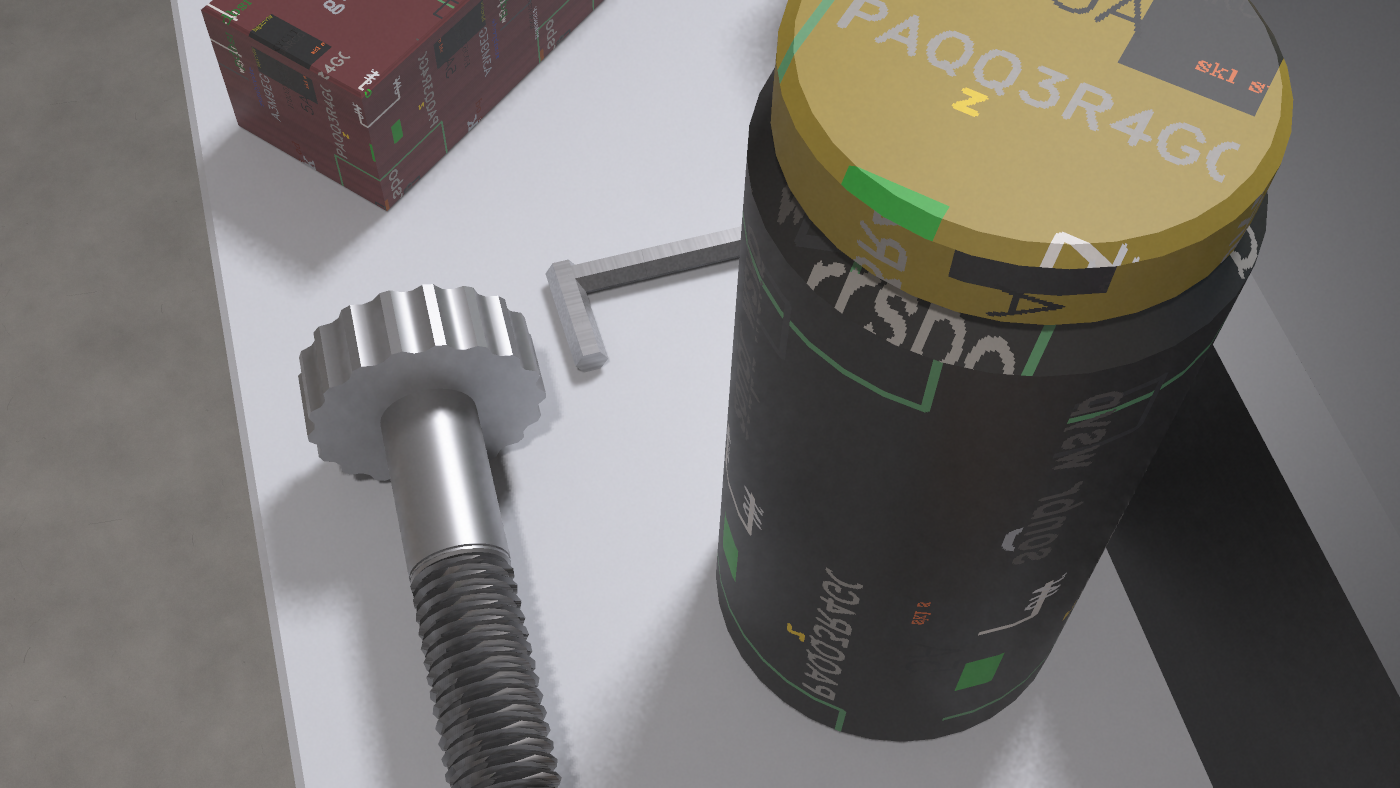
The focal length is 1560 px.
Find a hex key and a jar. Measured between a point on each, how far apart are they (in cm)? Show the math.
Hex key: pixel (621, 272), depth ≈ 35.7 cm
Jar: pixel (971, 326), depth ≈ 19.1 cm
Gap across the image ≈ 5.5 cm
Depth gap = 35.7 − 19.1 = 16.6 cm
Distance = √(gap across the image² + depth gap²) = √(5.5² + 16.6²) = 17.5 cm
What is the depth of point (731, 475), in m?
0.267
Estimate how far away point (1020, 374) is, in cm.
19.1
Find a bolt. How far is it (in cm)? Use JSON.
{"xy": [429, 429], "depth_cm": 30.0}
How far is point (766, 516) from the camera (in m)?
0.254
